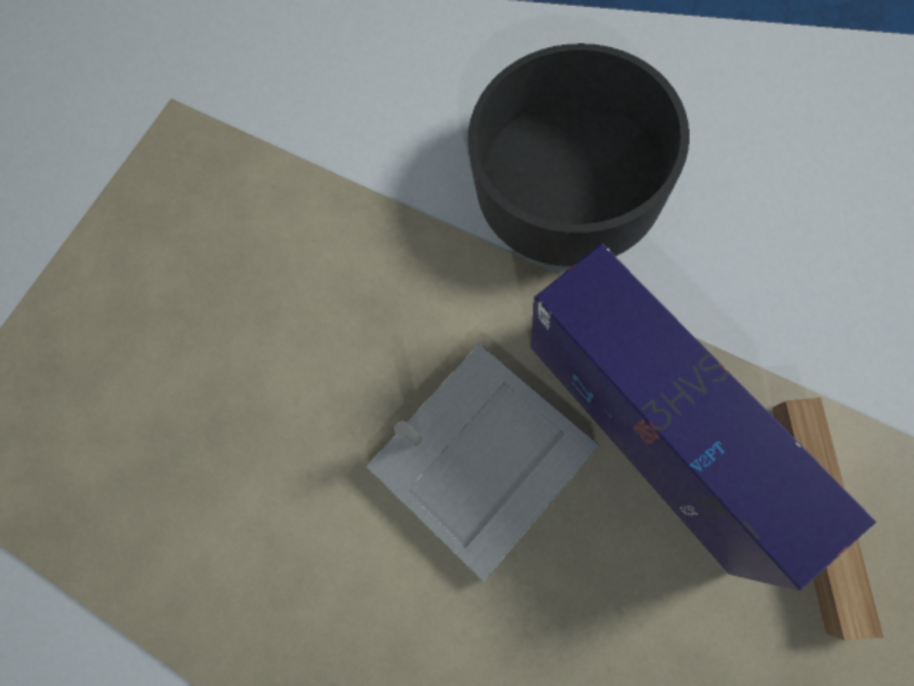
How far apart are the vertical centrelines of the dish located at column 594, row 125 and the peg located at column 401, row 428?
roughly 6 inches
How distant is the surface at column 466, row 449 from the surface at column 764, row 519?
roughly 5 inches
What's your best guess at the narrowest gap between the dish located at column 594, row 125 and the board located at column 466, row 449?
roughly 2 inches
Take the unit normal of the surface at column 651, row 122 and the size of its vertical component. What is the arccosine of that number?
roughly 88°
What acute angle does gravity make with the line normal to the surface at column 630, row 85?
roughly 88°
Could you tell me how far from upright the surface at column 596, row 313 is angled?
roughly 90°
